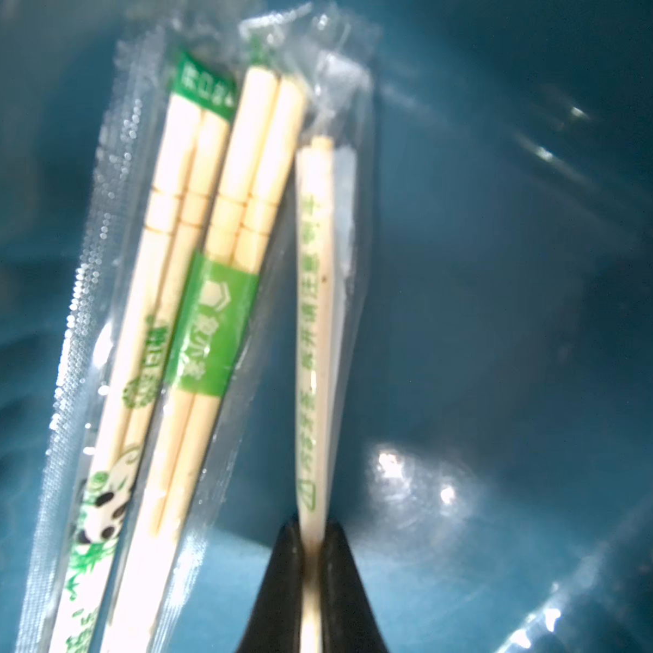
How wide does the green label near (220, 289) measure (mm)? 13 mm
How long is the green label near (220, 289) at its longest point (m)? 0.026 m
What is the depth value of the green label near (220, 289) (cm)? 7.0 cm
